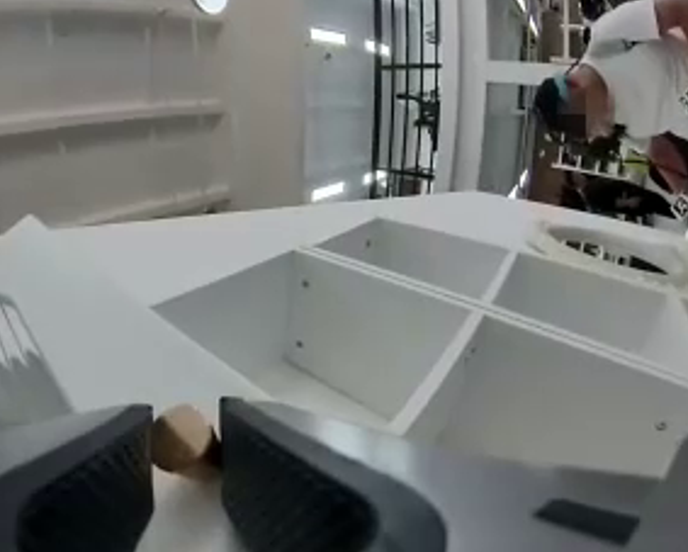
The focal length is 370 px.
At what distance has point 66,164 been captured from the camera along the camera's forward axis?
128.26 inches

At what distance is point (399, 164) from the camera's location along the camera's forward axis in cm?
522.5

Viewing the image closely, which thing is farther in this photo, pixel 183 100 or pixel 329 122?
pixel 329 122

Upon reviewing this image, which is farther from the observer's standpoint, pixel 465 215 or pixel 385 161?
pixel 385 161

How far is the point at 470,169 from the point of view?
4210 millimetres

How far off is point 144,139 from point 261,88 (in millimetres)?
1927

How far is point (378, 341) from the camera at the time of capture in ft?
2.072

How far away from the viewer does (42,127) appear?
2814 millimetres

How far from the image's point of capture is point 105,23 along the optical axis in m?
3.044

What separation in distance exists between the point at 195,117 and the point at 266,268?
197.71 inches

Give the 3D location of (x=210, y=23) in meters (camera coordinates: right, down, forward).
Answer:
(-1.623, -3.643, 4.309)

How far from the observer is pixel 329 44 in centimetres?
530.2

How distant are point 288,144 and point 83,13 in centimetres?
333.0

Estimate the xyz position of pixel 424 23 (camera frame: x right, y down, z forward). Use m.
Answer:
(1.184, -2.921, 4.094)

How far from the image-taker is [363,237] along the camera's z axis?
851 millimetres

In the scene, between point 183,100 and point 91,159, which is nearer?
point 91,159

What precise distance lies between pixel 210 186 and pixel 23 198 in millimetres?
2842

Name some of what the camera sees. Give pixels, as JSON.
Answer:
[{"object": "knob", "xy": [178, 443]}]
